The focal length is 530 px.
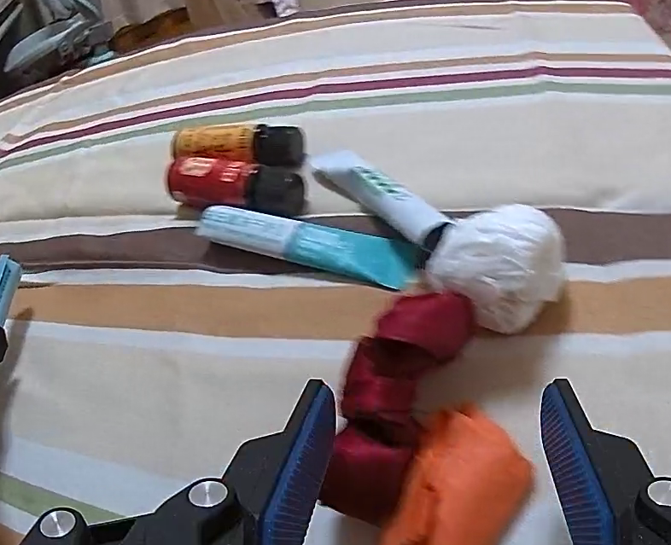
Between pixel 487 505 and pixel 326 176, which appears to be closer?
pixel 487 505

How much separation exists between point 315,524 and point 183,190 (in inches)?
6.50

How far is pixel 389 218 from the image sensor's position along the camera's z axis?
0.201 metres

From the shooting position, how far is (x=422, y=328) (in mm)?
138

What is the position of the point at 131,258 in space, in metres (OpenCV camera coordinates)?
(-0.100, -0.006, 0.243)

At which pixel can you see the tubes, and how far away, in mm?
[310, 242], 207 mm

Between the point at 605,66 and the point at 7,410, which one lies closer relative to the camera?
the point at 7,410

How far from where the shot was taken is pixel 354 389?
0.140 metres

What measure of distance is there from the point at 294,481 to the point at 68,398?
0.493ft

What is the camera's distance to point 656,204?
0.616 feet

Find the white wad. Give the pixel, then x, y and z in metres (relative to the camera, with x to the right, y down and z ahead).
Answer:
(510,258), at (0.051, -0.004, 0.146)

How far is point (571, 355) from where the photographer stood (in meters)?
0.156

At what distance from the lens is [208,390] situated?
0.183 m

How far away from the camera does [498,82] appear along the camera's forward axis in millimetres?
276

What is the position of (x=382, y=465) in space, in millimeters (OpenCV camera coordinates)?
(11, 50, 129)

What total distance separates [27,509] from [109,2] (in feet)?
9.543

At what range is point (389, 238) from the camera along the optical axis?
0.683 feet

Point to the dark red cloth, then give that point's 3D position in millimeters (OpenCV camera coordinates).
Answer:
[402, 379], at (18, 29, 140)

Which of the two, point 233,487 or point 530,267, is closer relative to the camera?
point 233,487
